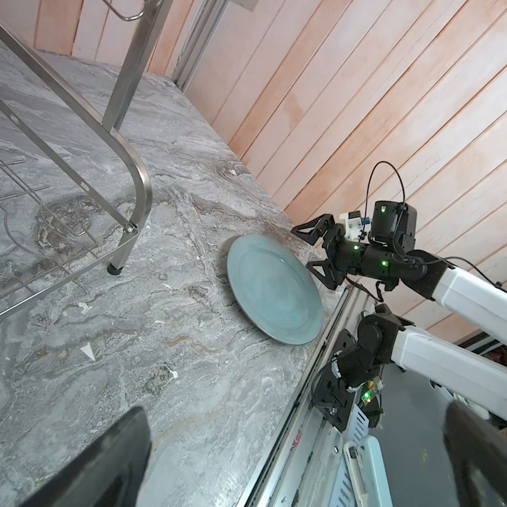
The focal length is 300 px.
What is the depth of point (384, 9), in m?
0.644
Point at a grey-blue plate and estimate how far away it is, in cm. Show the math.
Pixel: (273, 286)
Edge pixels: (234, 242), (315, 337)
Size in the image = √((315 - 234)² + (337 - 242)²) = 125 px
Physical size ≈ 22.0 cm
Depth = focal length · physical size / size in the image = 300 · 22.0 / 125 = 52.8 cm
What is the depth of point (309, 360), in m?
0.526
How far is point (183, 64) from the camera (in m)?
0.814
